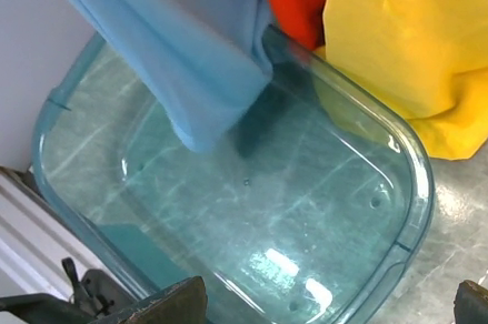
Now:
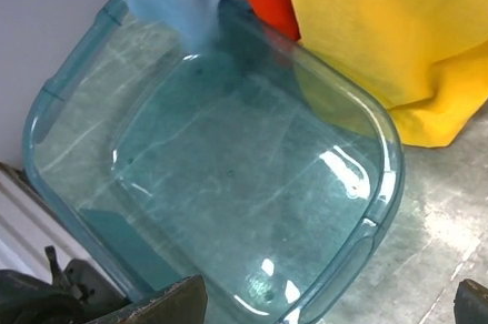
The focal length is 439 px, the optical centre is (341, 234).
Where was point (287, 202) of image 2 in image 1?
[307, 212]
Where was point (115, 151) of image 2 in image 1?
[123, 157]
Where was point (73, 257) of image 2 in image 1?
[89, 268]
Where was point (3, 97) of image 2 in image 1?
[1, 100]
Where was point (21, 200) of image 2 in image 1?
[28, 206]
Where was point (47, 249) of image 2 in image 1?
[64, 261]
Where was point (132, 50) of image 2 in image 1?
hidden
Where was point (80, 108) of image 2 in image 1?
[82, 110]
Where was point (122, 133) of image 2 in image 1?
[130, 138]
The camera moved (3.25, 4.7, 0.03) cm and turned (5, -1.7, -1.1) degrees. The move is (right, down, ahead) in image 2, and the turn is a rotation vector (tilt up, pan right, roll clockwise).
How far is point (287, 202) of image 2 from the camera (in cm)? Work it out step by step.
Match in image 1: (307, 212)
Lens distortion: small
Corrected for the turn = (307, 212) rotated by (-5, 1.7, 1.1) degrees = (320, 250)
Parallax in y = 250 - 202 = 48 px
Pixels from centre = 250 - 234 = 16 px
Depth = (focal length * move down - pixels from centre * move ahead) / parallax = (439 * 4.7 - 16 * 0.03) / 48 = (2063.3 - 0.48) / 48 = 2062.82 / 48 = 43.0 cm
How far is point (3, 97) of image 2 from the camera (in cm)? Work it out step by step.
Match in image 1: (1, 100)
Lens distortion: too large to triangulate
Depth by eye ≈ 51.6 cm
